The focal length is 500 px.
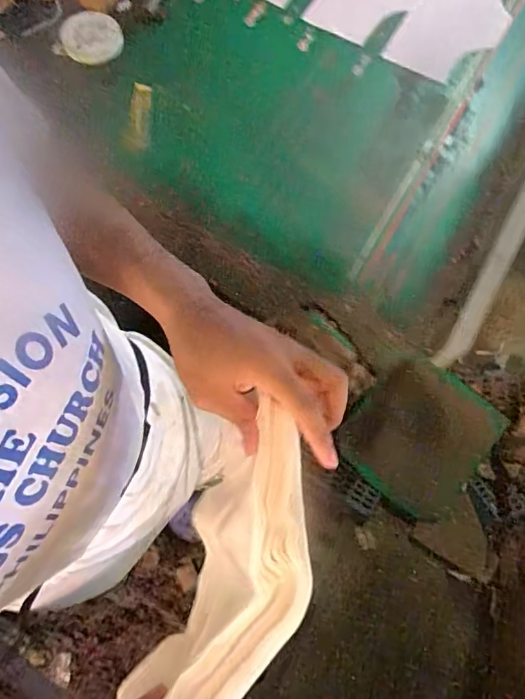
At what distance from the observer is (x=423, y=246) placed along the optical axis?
0.712 m

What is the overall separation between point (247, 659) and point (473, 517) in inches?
49.97

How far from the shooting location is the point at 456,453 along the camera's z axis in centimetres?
150.7

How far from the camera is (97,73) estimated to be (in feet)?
2.459

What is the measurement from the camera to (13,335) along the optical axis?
0.262m

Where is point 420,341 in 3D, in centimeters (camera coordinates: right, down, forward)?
(21.4, -1.2, 67.4)

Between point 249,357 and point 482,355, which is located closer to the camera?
point 249,357

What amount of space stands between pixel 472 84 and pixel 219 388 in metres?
0.715

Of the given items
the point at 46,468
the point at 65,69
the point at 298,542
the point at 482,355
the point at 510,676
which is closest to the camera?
the point at 46,468

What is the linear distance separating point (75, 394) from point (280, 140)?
0.605m

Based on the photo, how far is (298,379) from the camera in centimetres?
35.1

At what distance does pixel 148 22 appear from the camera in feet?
2.580

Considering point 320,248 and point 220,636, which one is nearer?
point 220,636

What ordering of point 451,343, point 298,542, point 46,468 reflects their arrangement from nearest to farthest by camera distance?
point 46,468
point 298,542
point 451,343

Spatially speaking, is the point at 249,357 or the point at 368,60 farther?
the point at 368,60

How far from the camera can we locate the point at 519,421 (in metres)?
1.451

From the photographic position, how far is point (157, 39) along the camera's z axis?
78.7cm

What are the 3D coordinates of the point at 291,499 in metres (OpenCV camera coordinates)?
(0.021, 0.112, 0.375)

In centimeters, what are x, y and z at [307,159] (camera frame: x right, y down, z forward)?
(7.1, -30.1, 77.7)

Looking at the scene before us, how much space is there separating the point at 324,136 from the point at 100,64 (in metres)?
0.361

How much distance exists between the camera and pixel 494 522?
142.6cm

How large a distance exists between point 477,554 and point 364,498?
1.094 feet

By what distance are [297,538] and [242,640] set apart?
7.8cm
